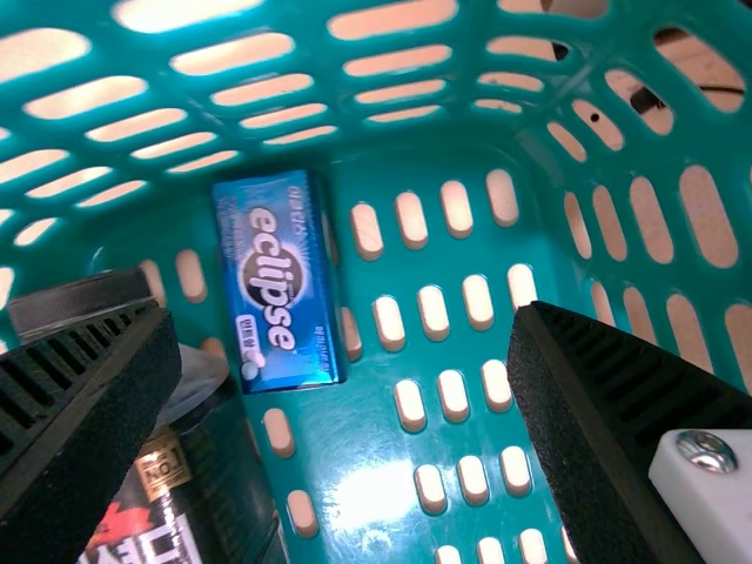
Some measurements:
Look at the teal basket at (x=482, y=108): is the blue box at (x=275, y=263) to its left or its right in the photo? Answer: left
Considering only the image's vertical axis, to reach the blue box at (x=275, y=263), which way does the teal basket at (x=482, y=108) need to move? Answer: down
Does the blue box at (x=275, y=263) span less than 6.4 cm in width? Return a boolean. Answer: true
